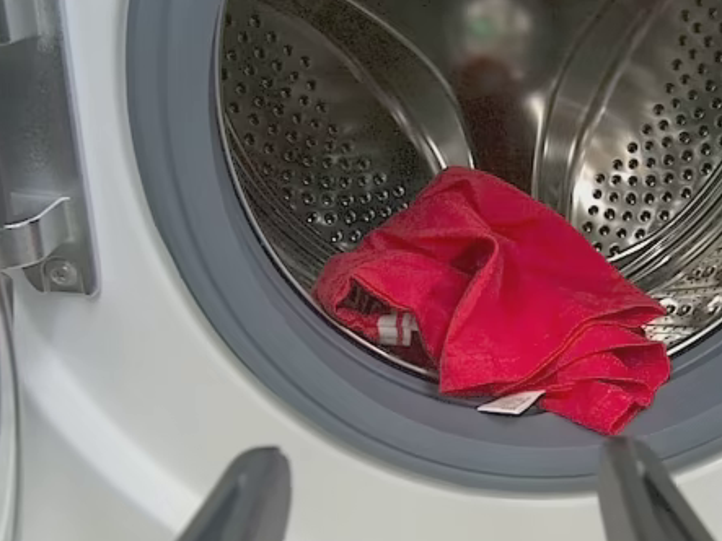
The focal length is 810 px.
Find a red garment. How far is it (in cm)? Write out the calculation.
Pixel: (528, 313)
Endpoints: (384, 223), (647, 404)
Apparent size = √((647 - 384)² + (404 - 223)²) = 319 px
True size ≈ 17.8 cm
Distance from the camera = focal length × true size / apparent size = 810 × 17.8 / 319 = 45.2 cm
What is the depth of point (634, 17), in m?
0.616
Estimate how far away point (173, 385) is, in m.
0.350
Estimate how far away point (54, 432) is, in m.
0.334
